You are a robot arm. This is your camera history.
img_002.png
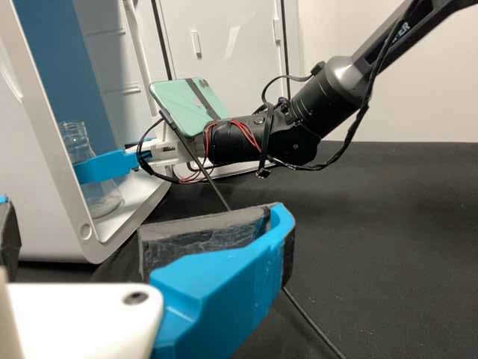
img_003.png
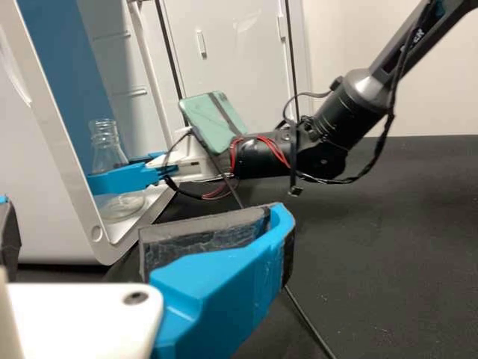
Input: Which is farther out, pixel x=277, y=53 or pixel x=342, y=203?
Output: pixel x=277, y=53
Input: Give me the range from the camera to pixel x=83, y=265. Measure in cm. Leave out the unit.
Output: 45.0
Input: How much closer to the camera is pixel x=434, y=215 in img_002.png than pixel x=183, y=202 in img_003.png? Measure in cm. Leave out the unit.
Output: 14.5
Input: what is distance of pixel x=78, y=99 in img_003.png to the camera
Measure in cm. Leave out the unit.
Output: 51.9
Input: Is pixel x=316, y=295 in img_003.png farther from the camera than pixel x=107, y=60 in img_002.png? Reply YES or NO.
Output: NO
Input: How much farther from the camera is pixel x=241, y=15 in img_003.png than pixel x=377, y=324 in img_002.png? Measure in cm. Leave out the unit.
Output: 26.6
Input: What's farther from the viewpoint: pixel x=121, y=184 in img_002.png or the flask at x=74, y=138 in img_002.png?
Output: pixel x=121, y=184 in img_002.png
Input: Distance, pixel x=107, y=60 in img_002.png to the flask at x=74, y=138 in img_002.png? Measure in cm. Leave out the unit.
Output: 15.9
